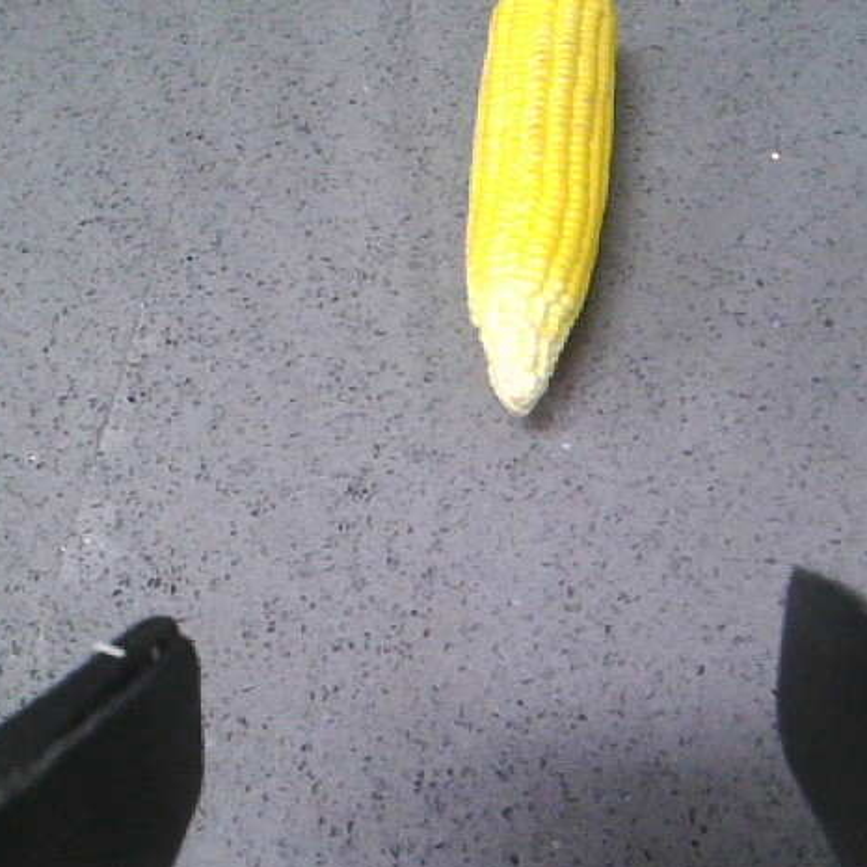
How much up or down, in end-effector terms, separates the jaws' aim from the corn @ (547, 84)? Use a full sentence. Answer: The up/down offset of the corn from the tool axis, in the tool frame, is 6.9 centimeters up.
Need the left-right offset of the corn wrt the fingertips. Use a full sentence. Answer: Measured left/right from the fingertips, the corn sits 1.9 centimeters to the right.
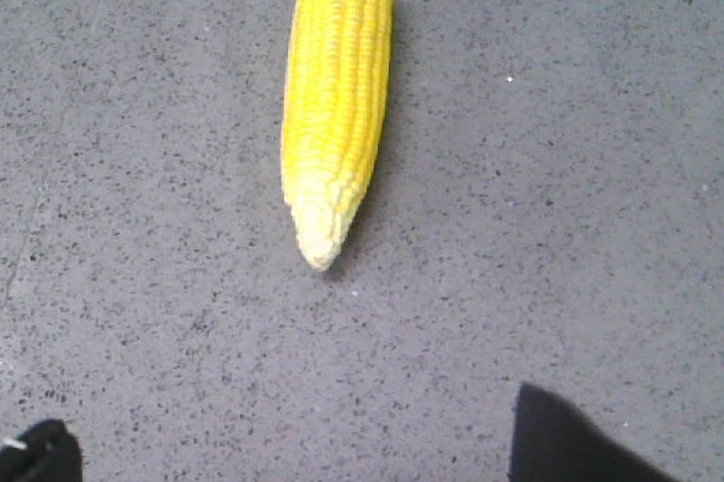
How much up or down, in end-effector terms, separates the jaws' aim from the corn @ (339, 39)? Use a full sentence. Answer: The up/down offset of the corn from the tool axis, in the tool frame, is 6.4 centimeters up.
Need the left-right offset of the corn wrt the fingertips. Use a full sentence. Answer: Measured left/right from the fingertips, the corn sits 1.9 centimeters to the right.
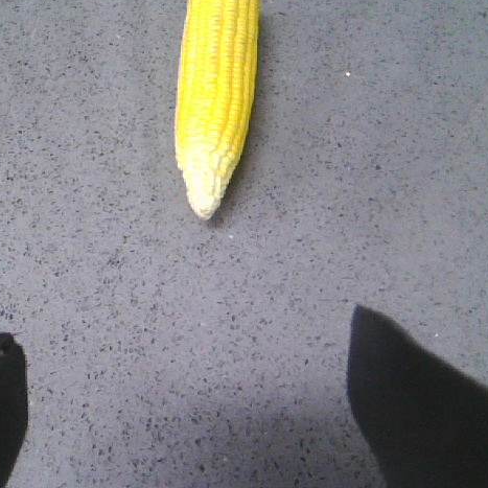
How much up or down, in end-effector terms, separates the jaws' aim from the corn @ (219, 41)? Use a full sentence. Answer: The up/down offset of the corn from the tool axis, in the tool frame, is 6.5 centimeters up.
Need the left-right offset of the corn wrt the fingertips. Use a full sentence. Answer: Measured left/right from the fingertips, the corn sits 1.9 centimeters to the right.
